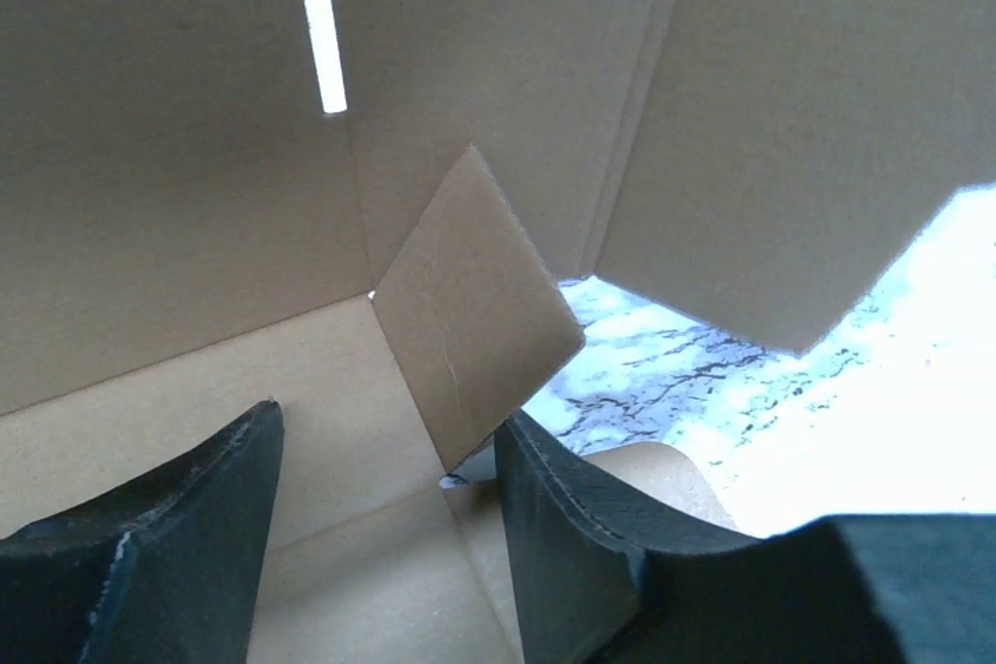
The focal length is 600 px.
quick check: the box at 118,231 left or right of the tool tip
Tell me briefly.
To reach the box at 118,231, the hand has to go left.
